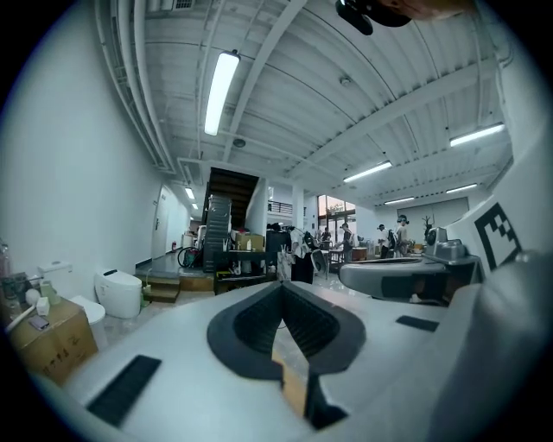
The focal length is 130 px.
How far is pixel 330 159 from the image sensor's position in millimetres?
2635

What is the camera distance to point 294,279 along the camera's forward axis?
8.144 feet

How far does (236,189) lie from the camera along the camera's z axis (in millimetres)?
3510

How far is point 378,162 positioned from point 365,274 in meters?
3.535

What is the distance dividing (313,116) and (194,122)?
6.121 feet

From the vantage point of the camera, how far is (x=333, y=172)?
3.158m

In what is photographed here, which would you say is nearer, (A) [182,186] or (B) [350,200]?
(A) [182,186]

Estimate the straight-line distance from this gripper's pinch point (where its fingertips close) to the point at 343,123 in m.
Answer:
2.397

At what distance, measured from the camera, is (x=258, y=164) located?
292.4cm

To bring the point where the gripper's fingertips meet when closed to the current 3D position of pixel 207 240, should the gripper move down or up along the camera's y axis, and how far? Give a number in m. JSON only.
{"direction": "down", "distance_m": 0.390}

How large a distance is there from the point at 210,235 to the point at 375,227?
6244 millimetres

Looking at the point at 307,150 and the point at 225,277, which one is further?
the point at 307,150

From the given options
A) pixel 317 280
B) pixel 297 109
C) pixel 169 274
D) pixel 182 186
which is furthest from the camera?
pixel 182 186

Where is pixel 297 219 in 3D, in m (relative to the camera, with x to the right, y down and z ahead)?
(0.482, 0.018, 3.387)

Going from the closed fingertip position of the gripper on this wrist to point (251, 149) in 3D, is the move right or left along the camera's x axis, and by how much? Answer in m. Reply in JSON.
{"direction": "left", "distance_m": 0.586}

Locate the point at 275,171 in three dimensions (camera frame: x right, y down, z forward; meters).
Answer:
(-0.103, -1.215, 3.203)

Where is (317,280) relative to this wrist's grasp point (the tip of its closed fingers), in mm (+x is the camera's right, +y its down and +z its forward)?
(988, 1566, 3034)

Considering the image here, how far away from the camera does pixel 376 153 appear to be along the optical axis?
2.180 metres

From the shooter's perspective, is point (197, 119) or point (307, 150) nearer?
point (197, 119)

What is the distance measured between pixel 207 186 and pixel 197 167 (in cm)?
60.8

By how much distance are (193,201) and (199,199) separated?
0.753 feet

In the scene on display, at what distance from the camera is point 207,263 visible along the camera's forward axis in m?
2.423

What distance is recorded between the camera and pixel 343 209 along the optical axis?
493.4cm

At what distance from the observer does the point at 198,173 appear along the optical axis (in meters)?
3.195

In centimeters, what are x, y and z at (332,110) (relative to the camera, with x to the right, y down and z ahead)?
(74.8, -153.3, 145.9)

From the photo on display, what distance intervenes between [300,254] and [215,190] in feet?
8.904

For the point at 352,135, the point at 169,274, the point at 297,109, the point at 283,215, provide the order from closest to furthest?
1. the point at 297,109
2. the point at 352,135
3. the point at 169,274
4. the point at 283,215
